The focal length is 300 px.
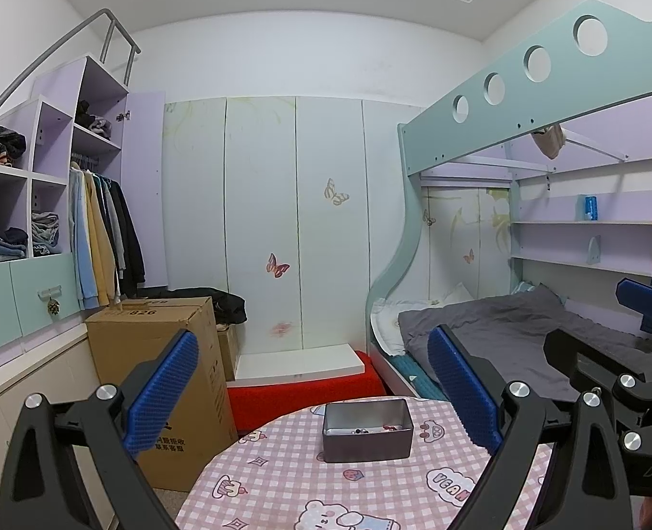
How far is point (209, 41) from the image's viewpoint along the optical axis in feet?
4.412

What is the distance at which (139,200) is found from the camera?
1310 millimetres

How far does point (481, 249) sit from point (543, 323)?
0.703 metres

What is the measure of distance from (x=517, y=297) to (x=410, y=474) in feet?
4.906

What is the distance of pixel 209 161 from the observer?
1.435 m

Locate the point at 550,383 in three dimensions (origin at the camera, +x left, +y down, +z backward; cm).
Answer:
(-77.9, 42.3, -75.0)

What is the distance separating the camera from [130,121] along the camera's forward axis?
1.231 m

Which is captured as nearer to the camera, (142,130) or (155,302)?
(155,302)

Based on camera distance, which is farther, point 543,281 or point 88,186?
point 543,281

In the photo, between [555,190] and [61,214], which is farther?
[555,190]

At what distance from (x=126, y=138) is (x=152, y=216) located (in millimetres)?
481

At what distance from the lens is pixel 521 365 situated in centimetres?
92.2

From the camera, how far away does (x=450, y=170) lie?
1640 millimetres

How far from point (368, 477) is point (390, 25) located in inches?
91.80

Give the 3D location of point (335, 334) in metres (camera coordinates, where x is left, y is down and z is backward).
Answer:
(-0.058, 0.395, -1.671)

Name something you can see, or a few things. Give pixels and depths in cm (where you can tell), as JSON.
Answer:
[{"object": "dark grey open metal box", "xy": [368, 431]}, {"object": "pink checked cloth", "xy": [292, 491], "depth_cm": 34.1}, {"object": "cardboard box", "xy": [126, 347], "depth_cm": 79.9}, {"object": "white board", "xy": [299, 364], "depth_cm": 144.2}]

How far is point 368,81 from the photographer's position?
5.110 feet

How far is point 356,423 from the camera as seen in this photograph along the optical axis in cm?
49.2
